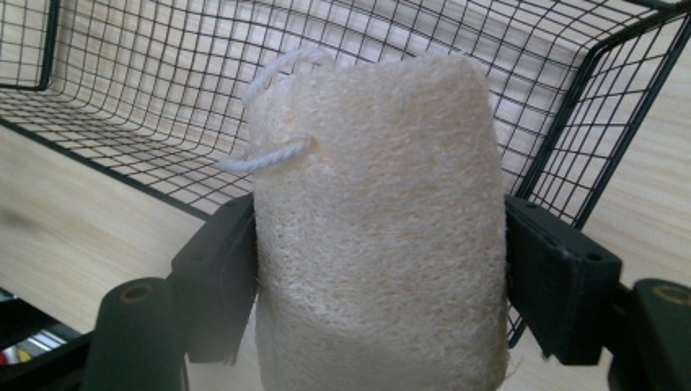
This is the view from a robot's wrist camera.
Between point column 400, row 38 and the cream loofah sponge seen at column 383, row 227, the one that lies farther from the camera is point column 400, row 38.
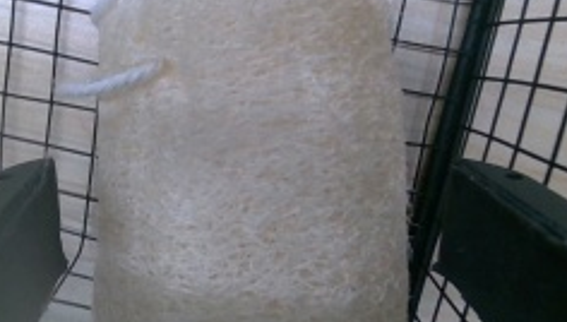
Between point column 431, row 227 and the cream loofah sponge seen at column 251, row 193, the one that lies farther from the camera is point column 431, row 227.
